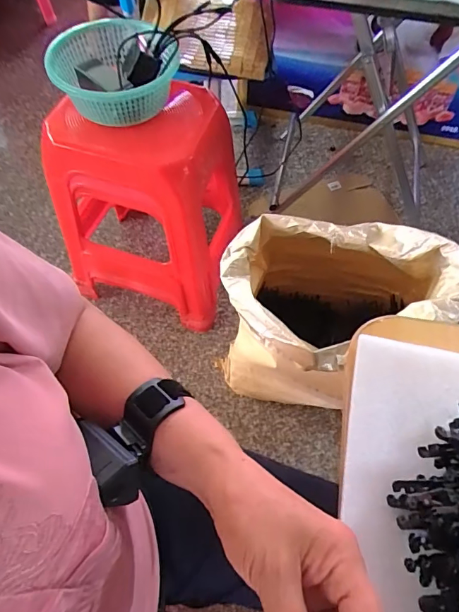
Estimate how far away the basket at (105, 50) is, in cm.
83.2
